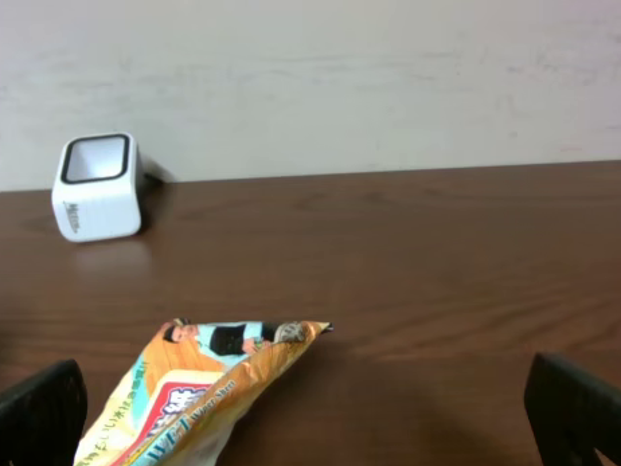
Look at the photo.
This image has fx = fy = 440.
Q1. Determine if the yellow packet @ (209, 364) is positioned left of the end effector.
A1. yes

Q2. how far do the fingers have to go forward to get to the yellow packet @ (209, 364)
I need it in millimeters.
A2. Something like 129mm.

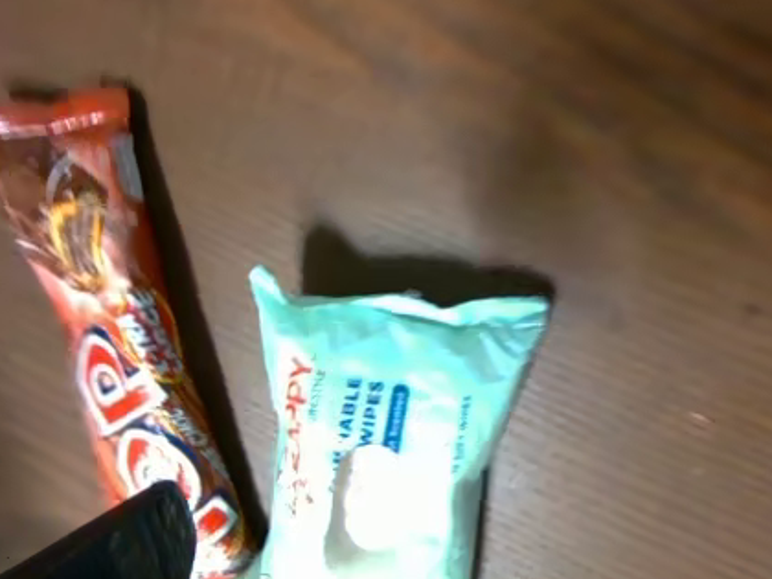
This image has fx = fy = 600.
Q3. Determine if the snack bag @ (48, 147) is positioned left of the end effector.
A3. yes

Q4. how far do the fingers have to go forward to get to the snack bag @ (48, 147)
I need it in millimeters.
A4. Something like 105mm.

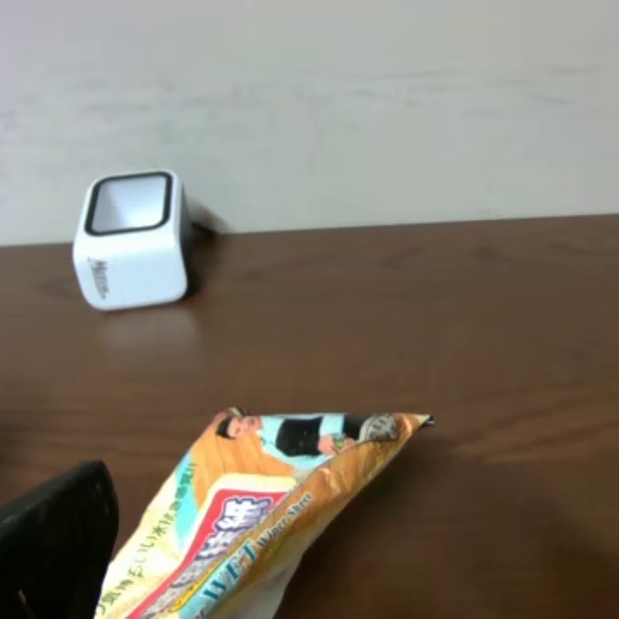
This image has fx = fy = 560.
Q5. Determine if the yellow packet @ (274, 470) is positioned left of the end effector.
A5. yes

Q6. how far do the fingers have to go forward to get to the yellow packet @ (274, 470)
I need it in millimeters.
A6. Something like 128mm.

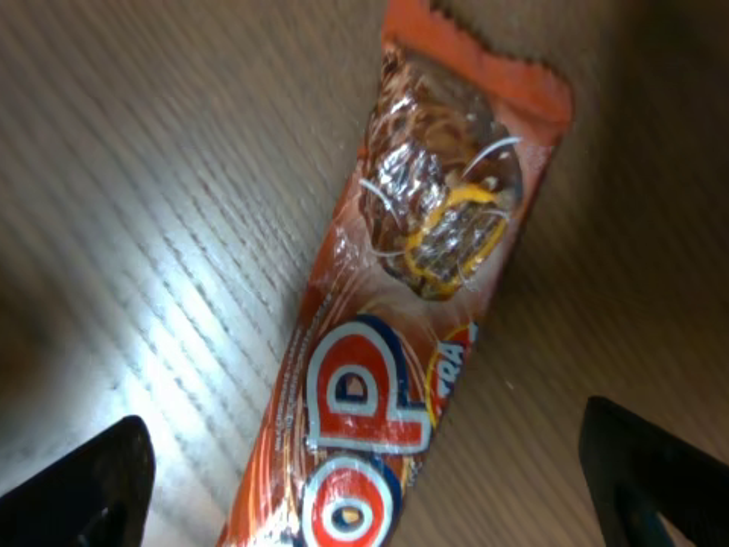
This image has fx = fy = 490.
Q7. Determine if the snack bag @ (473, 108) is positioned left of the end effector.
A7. no

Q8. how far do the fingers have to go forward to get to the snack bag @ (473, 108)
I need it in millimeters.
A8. Something like 44mm.

